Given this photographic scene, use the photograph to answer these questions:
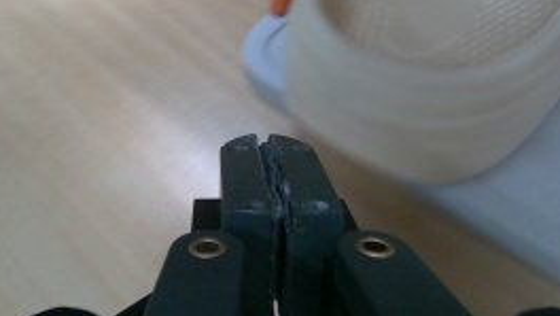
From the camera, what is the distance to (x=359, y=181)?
0.174 metres

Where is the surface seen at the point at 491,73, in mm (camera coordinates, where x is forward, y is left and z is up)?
(116, -50, 20)

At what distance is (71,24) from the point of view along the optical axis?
0.744 ft

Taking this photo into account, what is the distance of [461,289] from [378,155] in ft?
0.169

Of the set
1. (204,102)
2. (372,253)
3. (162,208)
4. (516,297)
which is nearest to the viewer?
(372,253)

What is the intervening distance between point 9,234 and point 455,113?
0.531ft

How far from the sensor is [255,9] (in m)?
0.223

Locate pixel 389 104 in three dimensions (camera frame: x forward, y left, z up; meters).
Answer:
(0.125, -0.028, 0.014)

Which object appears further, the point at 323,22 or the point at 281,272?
the point at 323,22

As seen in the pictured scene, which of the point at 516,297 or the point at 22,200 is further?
the point at 22,200

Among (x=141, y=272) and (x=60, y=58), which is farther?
(x=60, y=58)

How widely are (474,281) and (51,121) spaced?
0.177m

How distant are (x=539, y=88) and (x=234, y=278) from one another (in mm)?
102

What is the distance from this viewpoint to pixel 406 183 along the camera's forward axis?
0.171 m

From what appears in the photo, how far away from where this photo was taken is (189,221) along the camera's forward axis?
16.9cm

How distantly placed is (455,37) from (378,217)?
2.52 inches

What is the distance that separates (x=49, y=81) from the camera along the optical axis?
20.8cm

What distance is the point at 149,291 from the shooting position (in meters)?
0.156

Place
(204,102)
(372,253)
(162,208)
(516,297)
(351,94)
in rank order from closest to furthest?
(372,253) < (351,94) < (516,297) < (162,208) < (204,102)

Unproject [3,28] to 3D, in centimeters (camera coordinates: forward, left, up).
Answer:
(22.8, 14.7, 6.9)

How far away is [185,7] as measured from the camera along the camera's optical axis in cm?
22.7

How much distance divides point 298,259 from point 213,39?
0.513 feet

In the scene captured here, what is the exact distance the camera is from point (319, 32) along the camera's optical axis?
12.9 centimetres
